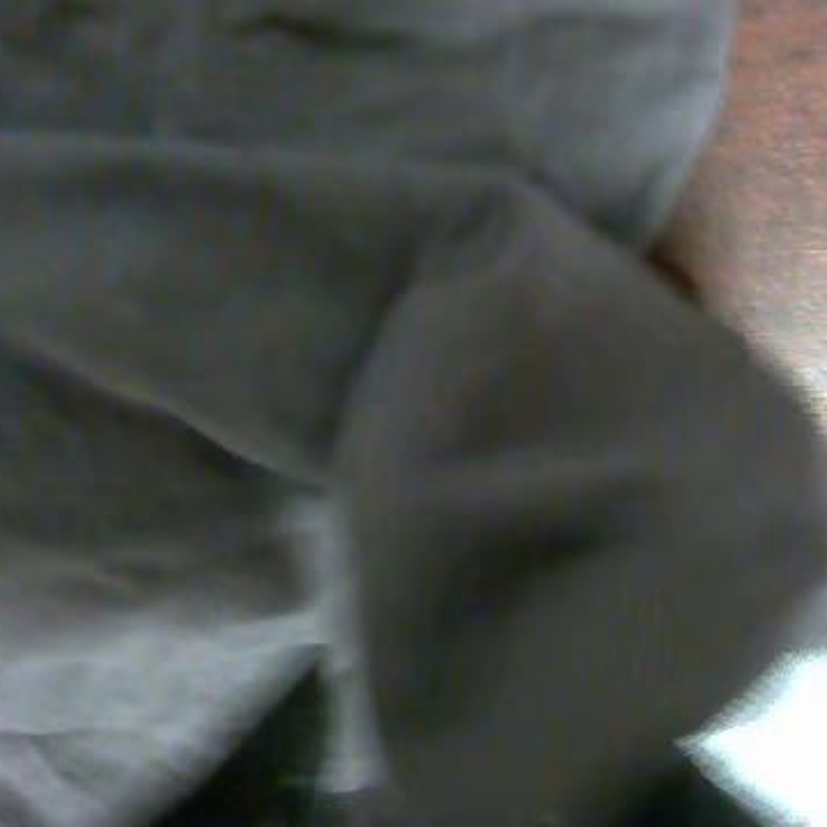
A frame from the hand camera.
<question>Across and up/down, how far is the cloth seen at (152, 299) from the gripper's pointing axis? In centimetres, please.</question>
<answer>left 5.0cm; up 3.7cm</answer>
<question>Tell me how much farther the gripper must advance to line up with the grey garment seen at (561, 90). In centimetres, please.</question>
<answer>4.9cm</answer>
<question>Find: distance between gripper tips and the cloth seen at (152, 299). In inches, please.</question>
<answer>3.0in</answer>
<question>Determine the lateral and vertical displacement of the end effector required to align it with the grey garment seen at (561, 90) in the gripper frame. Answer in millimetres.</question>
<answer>right 16mm; up 69mm</answer>
